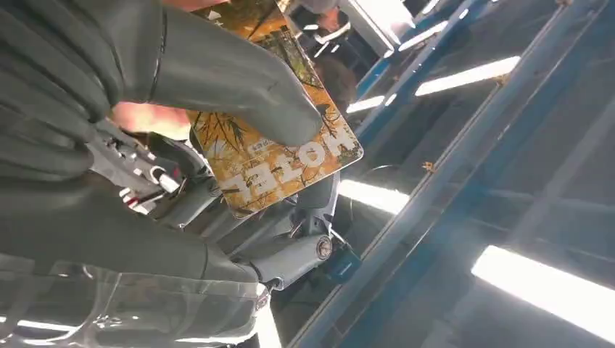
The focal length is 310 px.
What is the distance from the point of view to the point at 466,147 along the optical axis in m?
2.57

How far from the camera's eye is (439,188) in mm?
2558

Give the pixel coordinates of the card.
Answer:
(246, 163)

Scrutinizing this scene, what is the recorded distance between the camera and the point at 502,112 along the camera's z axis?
2.60 metres
